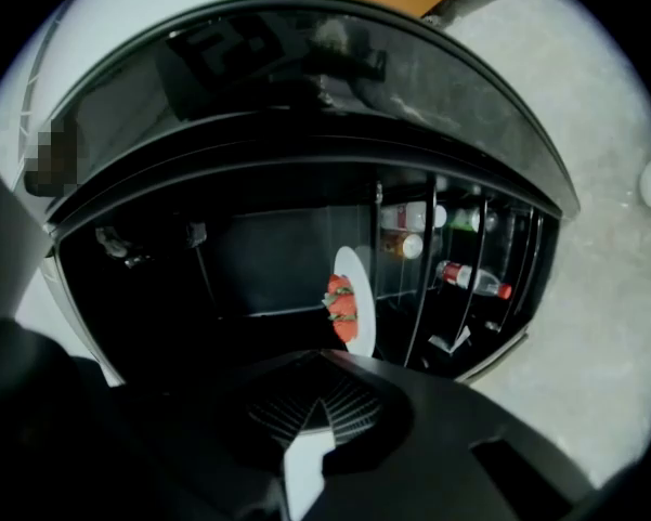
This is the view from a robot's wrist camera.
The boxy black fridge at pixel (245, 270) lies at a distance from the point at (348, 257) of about 11 inches.
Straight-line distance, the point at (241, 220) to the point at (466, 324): 23 inches.
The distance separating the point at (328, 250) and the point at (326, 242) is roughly 1 inch.
